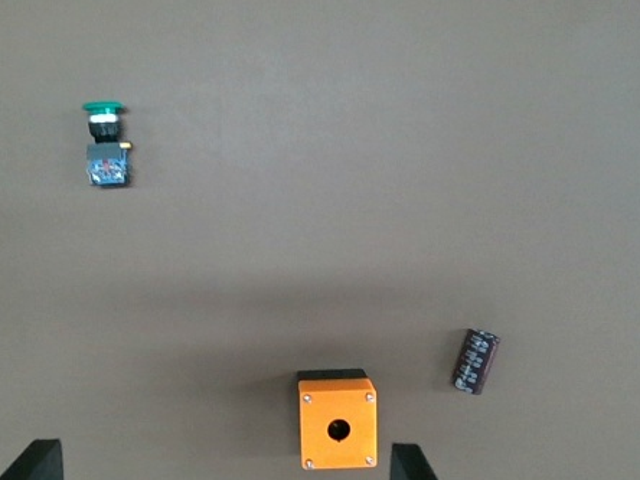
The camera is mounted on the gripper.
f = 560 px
What's the depth to the point at (420,98), in millimeters?
566
How far is the point at (392,333) to the point at (420,98), in millimeters?
240
How far back from the lens is the point at (101,22), in millimeters?
528
What depth does the camera see the point at (101,384) at, in millimeters?
565
Tell me the distance from the viewpoint to the point at (479,313). Give it in millimeters.
595
How much distance separates the camera from the point at (303,234), in millimeters?
569
